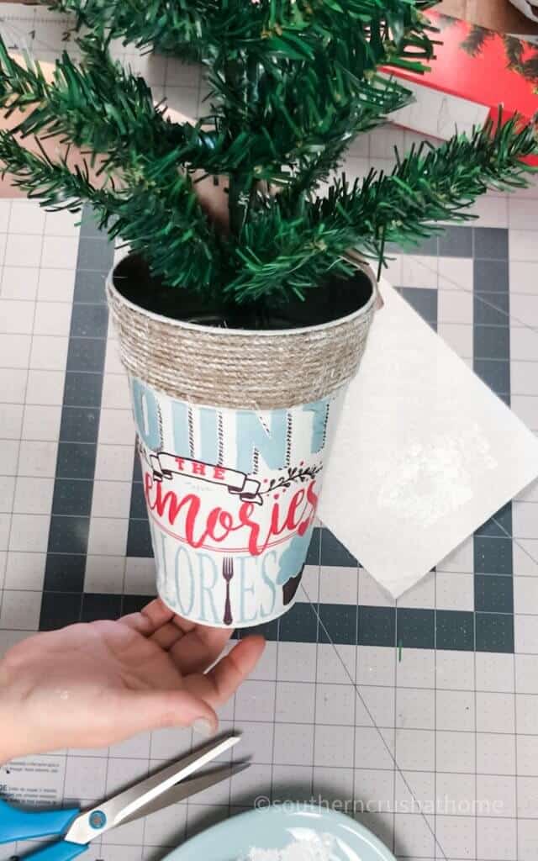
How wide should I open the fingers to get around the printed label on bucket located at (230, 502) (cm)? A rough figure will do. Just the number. 10
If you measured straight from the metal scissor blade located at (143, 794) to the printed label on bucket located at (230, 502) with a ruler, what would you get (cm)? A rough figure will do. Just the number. 25
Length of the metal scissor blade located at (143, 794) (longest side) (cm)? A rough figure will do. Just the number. 13
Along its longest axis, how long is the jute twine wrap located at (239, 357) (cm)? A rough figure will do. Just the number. 12
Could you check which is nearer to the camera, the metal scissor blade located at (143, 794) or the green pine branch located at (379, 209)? green pine branch
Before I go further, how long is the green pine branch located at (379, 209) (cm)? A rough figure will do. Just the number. 15
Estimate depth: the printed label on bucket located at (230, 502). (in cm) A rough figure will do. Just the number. 68
